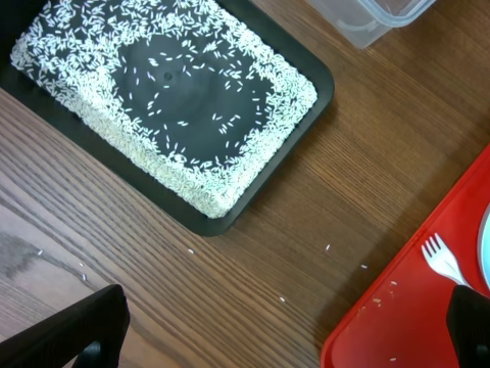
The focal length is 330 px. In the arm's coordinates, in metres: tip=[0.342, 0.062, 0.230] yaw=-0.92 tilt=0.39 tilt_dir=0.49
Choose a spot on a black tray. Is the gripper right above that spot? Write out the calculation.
Black tray: at (0, 18)
Spot straight below the gripper: (273, 200)
Gap right in the picture ≈ -0.235 m
Gap up in the picture ≈ 0.159 m
Picture right, in the arm's axes = (cos(yaw), sin(yaw)) = (cos(-0.92), sin(-0.92)) = (0.606, -0.796)
Picture up, in the arm's axes = (-sin(yaw), cos(yaw)) = (0.796, 0.606)
Move = gap right × picture right + gap up × picture up = -0.235 × (0.606, -0.796) + 0.159 × (0.796, 0.606) = (-0.016, 0.283) m
Goal = tip + move = (0.342, 0.062) + (-0.016, 0.283) = (0.326, 0.345) m
Length of the move = √((-0.016)² + 0.283²) = 0.283 m
Lined up (within 0.02 m)? 0.283 ≥ 0.02, so no
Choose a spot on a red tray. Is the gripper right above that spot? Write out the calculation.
Red tray: at (390, 333)
Spot straight below the gripper: (273, 200)
Gap right in the picture ≈ 0.127 m
Gap up in the picture ≈ -0.143 m
Picture right, in the arm's axes = (cos(yaw), sin(yaw)) = (cos(-0.92), sin(-0.92)) = (0.606, -0.796)
Picture up, in the arm's axes = (-sin(yaw), cos(yaw)) = (0.796, 0.606)
Move = gap right × picture right + gap up × picture up = 0.127 × (0.606, -0.796) + (-0.143) × (0.796, 0.606) = (-0.037, -0.188) m
Goal = tip + move = (0.342, 0.062) + (-0.037, -0.188) = (0.305, -0.126) m
Length of the move = √((-0.037)² + (-0.188)²) = 0.192 m
Lined up (within 0.02 m)? 0.192 ≥ 0.02, so no
